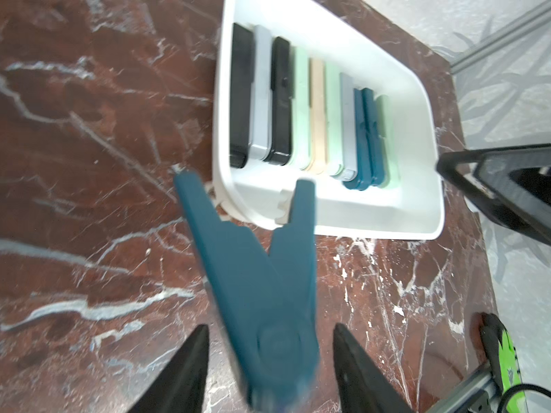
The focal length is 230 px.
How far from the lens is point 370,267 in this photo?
0.36 meters

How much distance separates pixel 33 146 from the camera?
174mm

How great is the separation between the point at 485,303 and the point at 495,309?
2.14 inches

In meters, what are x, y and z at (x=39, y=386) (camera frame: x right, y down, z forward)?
(-0.164, 0.117, 0.157)

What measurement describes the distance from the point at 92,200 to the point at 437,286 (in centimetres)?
55.4

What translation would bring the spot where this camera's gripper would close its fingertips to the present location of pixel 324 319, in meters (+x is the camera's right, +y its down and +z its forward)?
(0.065, 0.085, 0.201)

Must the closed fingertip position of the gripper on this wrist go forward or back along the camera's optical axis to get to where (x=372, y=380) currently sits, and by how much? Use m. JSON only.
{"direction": "back", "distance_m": 0.029}

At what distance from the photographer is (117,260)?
0.627 feet

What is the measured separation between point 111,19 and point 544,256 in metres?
0.90

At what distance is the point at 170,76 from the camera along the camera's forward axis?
0.780 ft

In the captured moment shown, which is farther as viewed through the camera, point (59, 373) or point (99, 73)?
point (99, 73)

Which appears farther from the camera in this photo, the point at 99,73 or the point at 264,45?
the point at 264,45

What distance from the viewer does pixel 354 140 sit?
327 millimetres

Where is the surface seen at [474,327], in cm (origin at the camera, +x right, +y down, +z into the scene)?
(42.4, 24.2, 50.4)

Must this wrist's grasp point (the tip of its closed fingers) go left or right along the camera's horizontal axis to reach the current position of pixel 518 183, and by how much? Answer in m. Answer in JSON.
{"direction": "right", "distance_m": 0.156}

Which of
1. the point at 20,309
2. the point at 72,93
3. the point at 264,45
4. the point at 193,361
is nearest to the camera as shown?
the point at 193,361

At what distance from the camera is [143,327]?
0.19 metres

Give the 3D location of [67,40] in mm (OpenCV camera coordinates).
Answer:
(-180, -135, 195)

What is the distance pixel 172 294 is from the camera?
0.686 ft

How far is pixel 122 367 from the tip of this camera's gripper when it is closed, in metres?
0.16

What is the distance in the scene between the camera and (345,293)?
12.69 inches

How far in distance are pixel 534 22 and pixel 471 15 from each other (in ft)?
0.48

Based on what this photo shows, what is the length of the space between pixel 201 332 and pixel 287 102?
245 millimetres

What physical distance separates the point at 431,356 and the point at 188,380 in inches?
19.14

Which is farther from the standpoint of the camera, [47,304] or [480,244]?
[480,244]

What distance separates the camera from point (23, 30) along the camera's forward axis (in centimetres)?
18.0

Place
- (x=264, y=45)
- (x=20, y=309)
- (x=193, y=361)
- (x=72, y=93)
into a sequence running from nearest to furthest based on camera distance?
1. (x=193, y=361)
2. (x=20, y=309)
3. (x=72, y=93)
4. (x=264, y=45)
